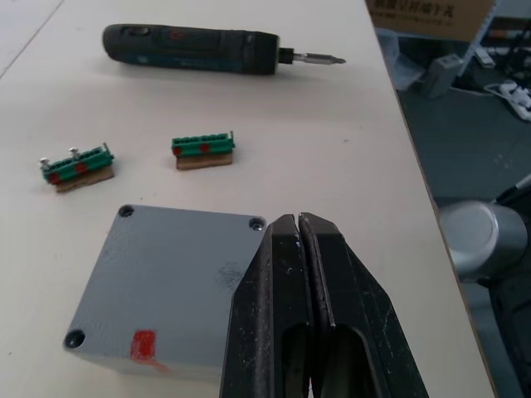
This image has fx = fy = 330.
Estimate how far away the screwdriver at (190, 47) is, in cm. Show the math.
True size ≈ 23.5 cm
Edge pixels: (103, 41), (345, 59)
Apparent size = √((345 − 103)² + (59 − 41)²) = 243 px
Depth = focal length × true size ÷ apparent size = 330 × 23.5 ÷ 243 = 31.9 cm
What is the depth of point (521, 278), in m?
0.321
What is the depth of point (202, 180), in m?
0.251
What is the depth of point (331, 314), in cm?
5.9
